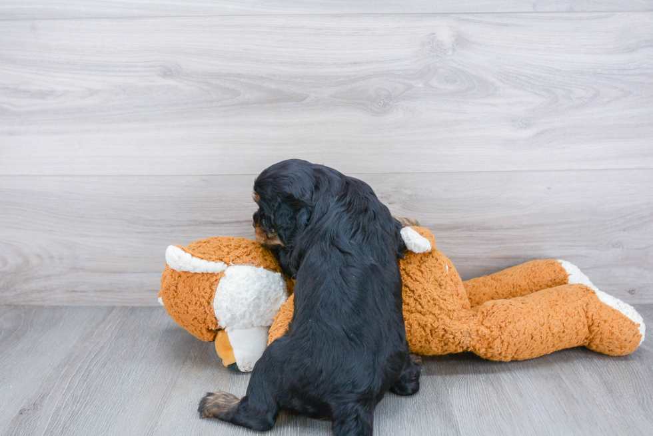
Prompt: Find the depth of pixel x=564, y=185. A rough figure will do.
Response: 36 in

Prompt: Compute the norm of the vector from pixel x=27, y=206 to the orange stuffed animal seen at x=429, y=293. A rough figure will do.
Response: 23 in

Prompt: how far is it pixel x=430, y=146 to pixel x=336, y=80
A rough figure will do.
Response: 6 in

